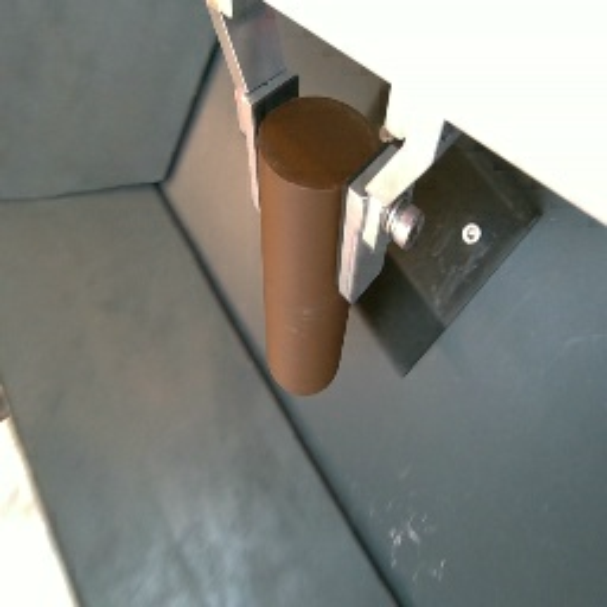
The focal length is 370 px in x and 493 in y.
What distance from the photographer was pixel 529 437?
9.25 inches

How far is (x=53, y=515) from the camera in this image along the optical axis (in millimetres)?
314

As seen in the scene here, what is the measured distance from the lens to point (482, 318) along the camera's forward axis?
0.24m

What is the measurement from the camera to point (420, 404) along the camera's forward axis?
273 mm

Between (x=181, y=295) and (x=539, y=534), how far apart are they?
0.33 meters

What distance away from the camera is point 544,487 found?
0.766 ft

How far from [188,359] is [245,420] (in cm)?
7.1

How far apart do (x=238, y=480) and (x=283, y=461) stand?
4.1 cm

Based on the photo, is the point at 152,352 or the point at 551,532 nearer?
the point at 551,532

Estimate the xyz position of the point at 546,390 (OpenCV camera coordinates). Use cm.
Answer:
(15.4, 4.0, 22.7)

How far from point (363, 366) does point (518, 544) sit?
136mm

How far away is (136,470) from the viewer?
0.32 metres

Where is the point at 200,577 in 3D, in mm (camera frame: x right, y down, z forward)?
(-79, 168, 300)

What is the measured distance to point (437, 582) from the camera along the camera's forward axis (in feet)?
0.92

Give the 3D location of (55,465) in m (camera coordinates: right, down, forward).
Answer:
(-0.214, 0.108, 0.325)

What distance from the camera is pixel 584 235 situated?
0.21 metres

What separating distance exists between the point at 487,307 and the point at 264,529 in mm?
218

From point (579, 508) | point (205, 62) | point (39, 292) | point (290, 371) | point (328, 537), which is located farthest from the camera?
point (39, 292)

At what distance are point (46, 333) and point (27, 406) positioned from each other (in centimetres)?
5.4

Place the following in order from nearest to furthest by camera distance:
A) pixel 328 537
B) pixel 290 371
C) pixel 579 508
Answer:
pixel 290 371
pixel 579 508
pixel 328 537

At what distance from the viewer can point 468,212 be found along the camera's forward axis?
234 millimetres

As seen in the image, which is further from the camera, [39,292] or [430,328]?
[39,292]

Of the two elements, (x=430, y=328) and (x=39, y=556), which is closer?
(x=430, y=328)
